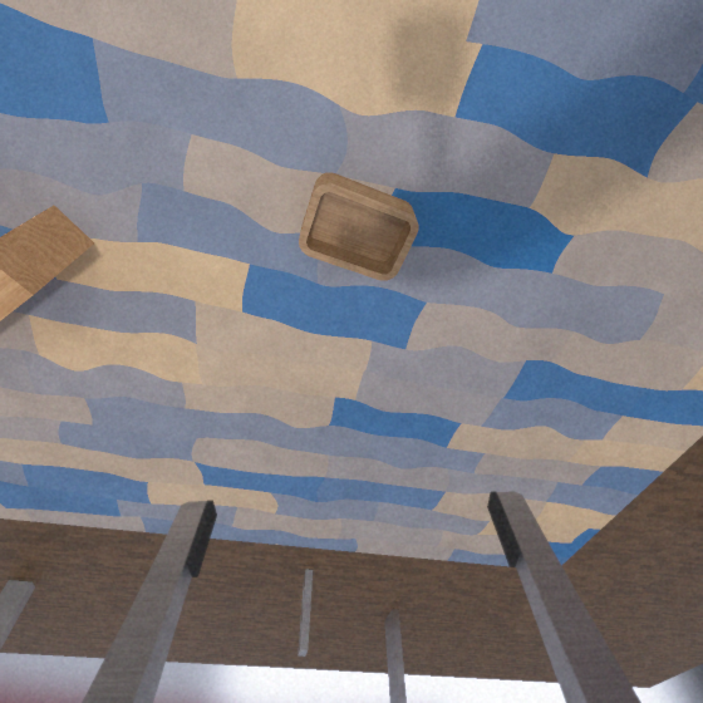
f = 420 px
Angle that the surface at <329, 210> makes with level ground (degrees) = 0
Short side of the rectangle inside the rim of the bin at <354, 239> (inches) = 2.0
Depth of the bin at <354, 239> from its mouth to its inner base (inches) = 1.0
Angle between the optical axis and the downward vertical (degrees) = 38
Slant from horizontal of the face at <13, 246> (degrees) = 90
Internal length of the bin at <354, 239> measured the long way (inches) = 3.0
